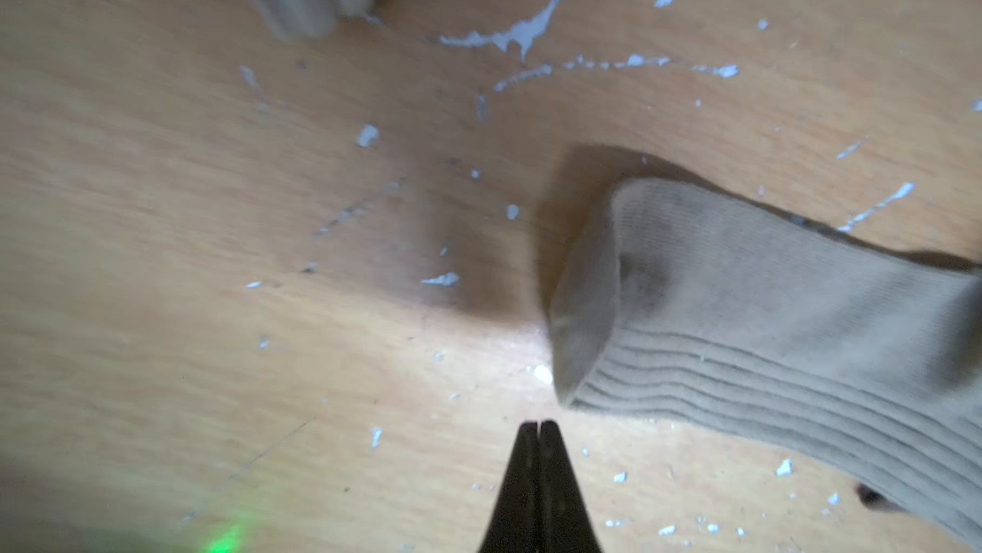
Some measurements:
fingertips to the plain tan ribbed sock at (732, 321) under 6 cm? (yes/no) no
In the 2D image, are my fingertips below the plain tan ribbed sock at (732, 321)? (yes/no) yes
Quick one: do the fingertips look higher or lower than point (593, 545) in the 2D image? higher
